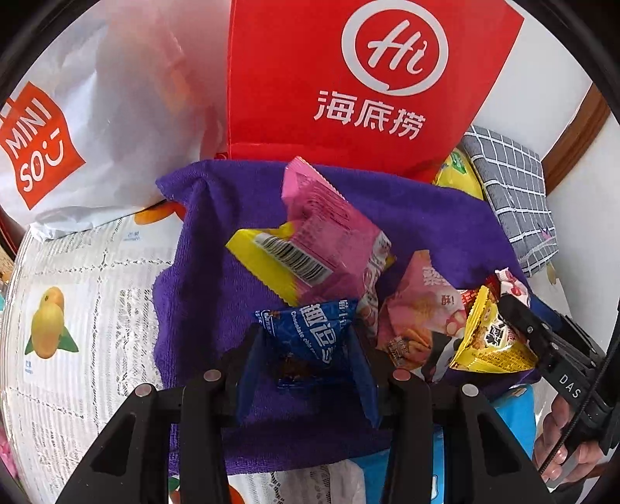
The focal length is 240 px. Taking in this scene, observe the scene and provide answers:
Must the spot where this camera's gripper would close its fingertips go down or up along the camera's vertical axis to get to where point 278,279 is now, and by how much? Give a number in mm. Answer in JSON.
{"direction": "up", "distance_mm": 30}

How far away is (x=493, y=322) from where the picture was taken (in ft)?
0.459

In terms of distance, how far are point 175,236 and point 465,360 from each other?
25.0cm

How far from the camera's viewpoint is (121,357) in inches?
4.65

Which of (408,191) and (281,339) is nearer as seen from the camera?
(281,339)

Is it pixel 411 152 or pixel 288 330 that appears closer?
pixel 288 330

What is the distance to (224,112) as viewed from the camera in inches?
8.12

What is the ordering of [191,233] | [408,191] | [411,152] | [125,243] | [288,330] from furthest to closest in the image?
[408,191] > [411,152] > [125,243] > [191,233] > [288,330]

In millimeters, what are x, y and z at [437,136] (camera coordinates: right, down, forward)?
(126, -126, 175)

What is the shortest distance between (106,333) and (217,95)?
237 millimetres

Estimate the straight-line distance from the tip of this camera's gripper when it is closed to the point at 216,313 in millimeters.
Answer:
58

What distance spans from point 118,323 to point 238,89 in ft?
0.605

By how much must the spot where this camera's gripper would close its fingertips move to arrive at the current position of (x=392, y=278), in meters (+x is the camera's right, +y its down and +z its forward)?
(0.071, -0.027, 0.055)

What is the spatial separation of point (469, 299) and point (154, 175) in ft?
0.928

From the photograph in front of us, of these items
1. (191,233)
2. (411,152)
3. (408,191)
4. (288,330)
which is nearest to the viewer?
(288,330)

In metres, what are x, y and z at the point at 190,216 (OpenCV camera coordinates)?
(-0.077, -0.035, 0.144)

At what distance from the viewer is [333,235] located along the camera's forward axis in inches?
4.47

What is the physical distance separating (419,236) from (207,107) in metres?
0.237

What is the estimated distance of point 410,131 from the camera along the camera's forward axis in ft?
0.558

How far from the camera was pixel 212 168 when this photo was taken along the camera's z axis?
16.3 centimetres

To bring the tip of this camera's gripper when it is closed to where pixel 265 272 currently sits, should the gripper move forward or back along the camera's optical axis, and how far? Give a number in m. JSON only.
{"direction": "back", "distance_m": 0.023}

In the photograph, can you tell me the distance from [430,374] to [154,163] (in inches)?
9.00

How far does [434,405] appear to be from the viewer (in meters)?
0.062

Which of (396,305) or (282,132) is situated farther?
(282,132)

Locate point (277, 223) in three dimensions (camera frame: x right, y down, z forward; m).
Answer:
(-0.022, -0.036, 0.188)

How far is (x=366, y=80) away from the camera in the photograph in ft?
0.419

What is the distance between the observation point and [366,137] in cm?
17.5
